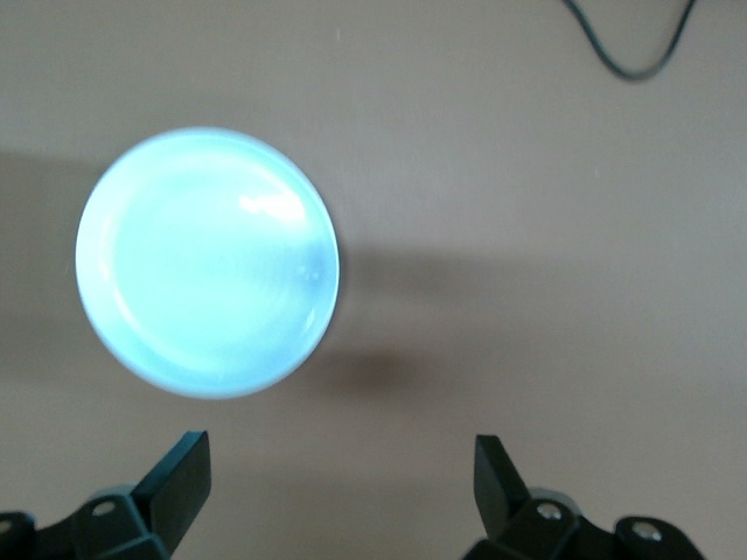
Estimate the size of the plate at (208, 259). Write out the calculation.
Actual size ~ 19.7 cm
Edges: (207, 128), (207, 397)
Apparent size = 397 - 128 = 269 px
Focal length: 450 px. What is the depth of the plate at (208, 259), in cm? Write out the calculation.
Distance = focal length * actual size / apparent size = 450 * 19.7 / 269 = 33.0 cm
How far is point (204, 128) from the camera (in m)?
0.32
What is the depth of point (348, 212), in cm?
32.8
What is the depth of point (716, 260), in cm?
33.0
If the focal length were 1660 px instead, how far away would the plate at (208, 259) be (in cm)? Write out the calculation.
Distance = focal length * actual size / apparent size = 1660 * 19.7 / 269 = 121.6 cm
